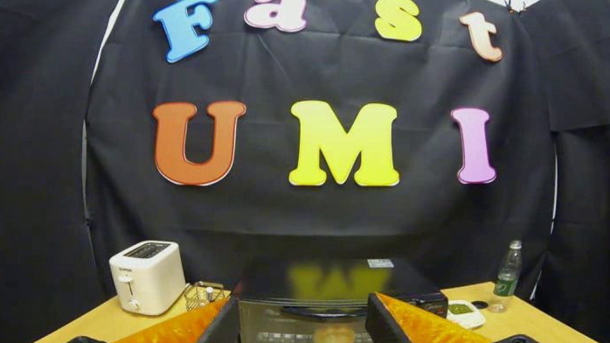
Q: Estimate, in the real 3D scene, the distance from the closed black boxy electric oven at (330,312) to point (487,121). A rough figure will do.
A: 818 mm
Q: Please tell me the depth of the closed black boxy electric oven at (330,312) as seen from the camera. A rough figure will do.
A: 303 mm
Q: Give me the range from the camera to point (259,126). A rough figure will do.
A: 767 mm
